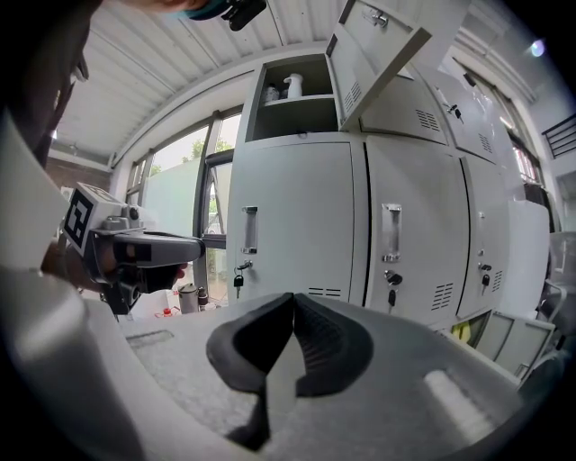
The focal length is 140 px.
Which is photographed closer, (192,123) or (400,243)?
(400,243)

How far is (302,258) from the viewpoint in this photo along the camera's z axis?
0.269 metres

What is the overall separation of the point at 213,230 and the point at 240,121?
1140 millimetres

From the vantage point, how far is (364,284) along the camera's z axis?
238 mm

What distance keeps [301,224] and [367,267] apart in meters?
0.158

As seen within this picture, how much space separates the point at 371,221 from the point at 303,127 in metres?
0.479

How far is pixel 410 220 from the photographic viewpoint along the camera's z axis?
0.674ft

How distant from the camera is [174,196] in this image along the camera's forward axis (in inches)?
53.04

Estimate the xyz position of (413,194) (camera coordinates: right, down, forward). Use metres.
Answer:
(0.243, -0.067, 0.208)

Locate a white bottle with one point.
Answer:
(293, 86)

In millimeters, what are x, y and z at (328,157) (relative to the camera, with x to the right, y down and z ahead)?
(84, -151, 265)

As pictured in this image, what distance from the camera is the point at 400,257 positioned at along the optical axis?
0.206 metres

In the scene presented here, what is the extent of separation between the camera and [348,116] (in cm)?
22.2

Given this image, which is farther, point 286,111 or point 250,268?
point 286,111

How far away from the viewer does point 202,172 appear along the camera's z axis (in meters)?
1.205

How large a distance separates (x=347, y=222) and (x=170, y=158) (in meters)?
2.459

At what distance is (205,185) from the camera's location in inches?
48.67

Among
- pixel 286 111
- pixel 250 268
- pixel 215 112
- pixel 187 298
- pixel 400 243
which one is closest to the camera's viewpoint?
pixel 400 243
